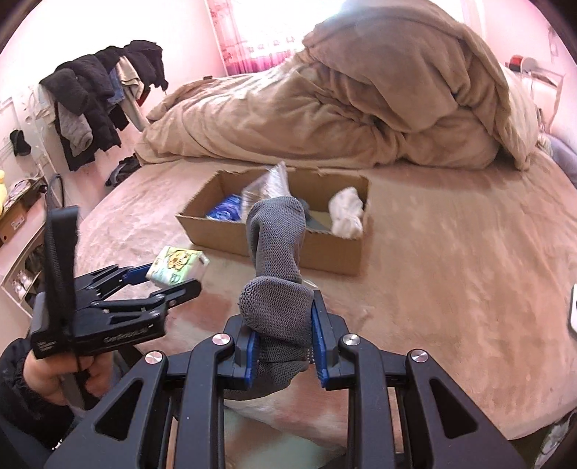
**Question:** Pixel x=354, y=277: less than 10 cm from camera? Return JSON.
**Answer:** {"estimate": false}

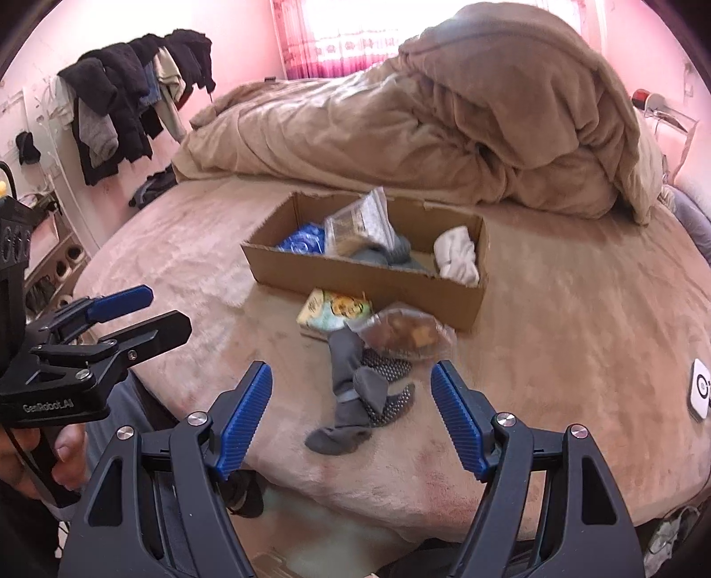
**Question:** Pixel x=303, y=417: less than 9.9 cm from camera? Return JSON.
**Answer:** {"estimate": false}

